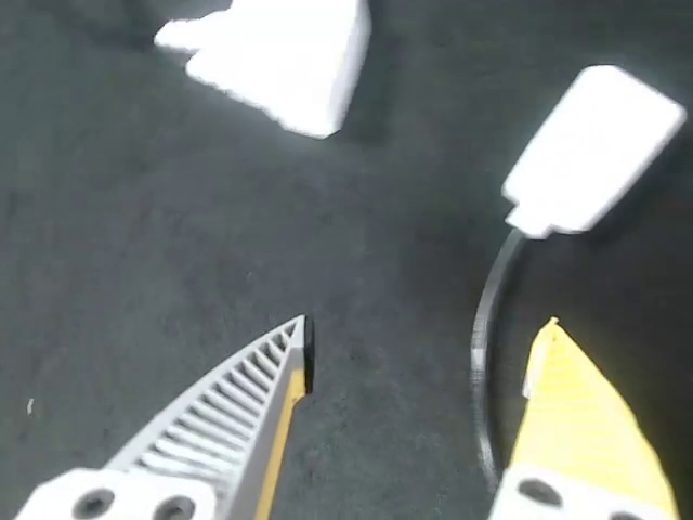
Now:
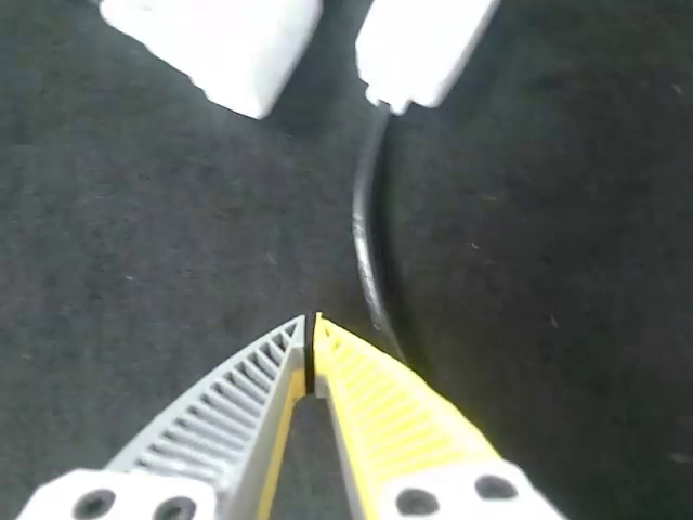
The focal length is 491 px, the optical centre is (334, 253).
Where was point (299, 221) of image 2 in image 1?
[373, 219]
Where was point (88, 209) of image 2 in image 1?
[201, 226]
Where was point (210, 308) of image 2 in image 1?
[310, 297]
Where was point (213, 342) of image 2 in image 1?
[317, 324]
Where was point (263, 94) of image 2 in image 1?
[333, 117]
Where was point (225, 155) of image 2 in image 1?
[305, 169]
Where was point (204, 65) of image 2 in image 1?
[284, 103]
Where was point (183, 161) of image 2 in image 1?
[271, 179]
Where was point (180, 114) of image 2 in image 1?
[262, 138]
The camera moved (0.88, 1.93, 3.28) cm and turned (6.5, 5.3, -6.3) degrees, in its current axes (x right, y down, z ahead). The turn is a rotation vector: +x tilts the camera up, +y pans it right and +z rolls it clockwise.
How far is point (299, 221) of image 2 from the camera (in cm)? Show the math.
Same point in image 1: (373, 219)
Lens distortion: small
Without the rotation = (373, 219) rotated by (-6.5, -5.3, 6.3) degrees = (328, 277)
Parallax in y = 277 - 221 = 56 px
Pixels from centre = 277 - 253 = 24 px
Depth = (focal length * move down - pixels from centre * move ahead) / parallax = (491 * 1.93 - 24 * 3.28) / 56 = (947.63 - 78.72) / 56 = 868.91 / 56 = 15.5 cm
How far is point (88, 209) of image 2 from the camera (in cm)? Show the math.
Same point in image 1: (201, 226)
Lens distortion: small
Without the rotation = (201, 226) rotated by (-6.5, -5.3, 6.3) degrees = (152, 264)
Parallax in x = 152 - 88 = 64 px
Pixels from centre = 152 - 334 = -182 px
Depth = (focal length * move right - pixels from centre * move ahead) / parallax = (491 * 0.88 - (-182) * 3.28) / 64 = (432.08 - (-596.96)) / 64 = 1029.04 / 64 = 16.1 cm
